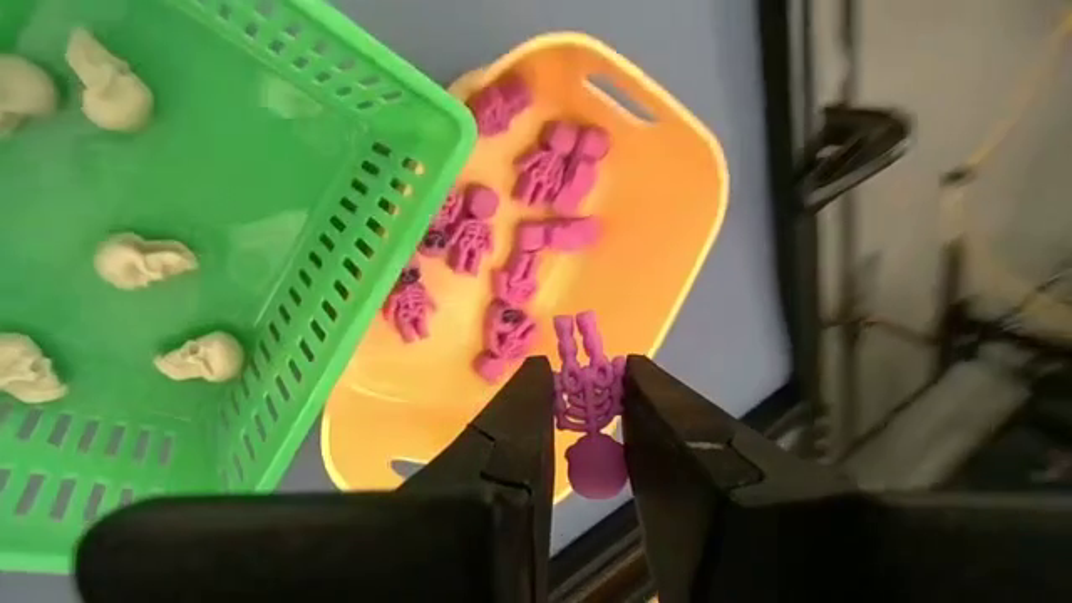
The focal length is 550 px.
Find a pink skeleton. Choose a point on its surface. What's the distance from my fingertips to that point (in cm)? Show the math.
Where the fingertips would meet: pixel (585, 394), depth ~ 10.9 cm
Pink skeleton: pixel (407, 307), depth ~ 20.1 cm
Ahead = object depth - fingertip depth = 20.1 - 10.9 = 9.2 cm
Right of the fingertips ~ -5.6 cm
Down from the fingertips ~ -1.6 cm
Total distance = sqrt(ahead**2 + right**2 + down**2) = sqrt(9.2**2 + (-5.6)**2 + (-1.6)**2) = 10.9 cm
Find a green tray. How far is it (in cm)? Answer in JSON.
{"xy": [288, 168], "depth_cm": 17.6}
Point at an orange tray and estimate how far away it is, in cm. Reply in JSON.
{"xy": [411, 392], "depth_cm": 22.3}
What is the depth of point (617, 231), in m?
0.23
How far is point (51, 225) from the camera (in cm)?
15.2
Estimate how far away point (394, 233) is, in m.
0.15
